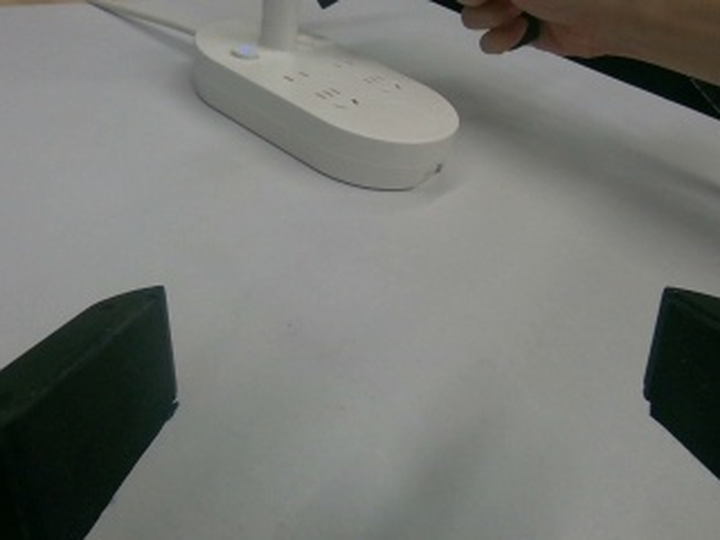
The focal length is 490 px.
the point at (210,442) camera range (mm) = 147
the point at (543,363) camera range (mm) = 198
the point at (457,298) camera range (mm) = 216
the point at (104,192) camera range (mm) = 219
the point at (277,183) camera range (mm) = 251
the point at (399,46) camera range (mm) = 441
